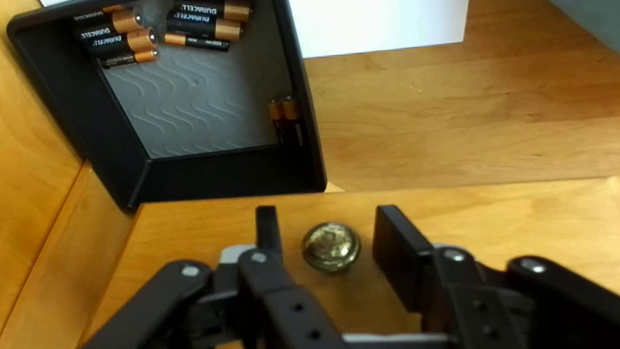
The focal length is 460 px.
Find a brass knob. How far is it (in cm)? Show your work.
Location: (330, 243)
Edges: (302, 248), (360, 248)
Size in the image = 360 - 302 = 58 px
True size ≈ 2.1 cm
Depth = focal length * true size / size in the image = 460 * 2.1 / 58 = 16.7 cm
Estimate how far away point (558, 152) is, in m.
0.36
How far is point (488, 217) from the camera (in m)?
0.17
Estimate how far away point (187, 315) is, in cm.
11.0
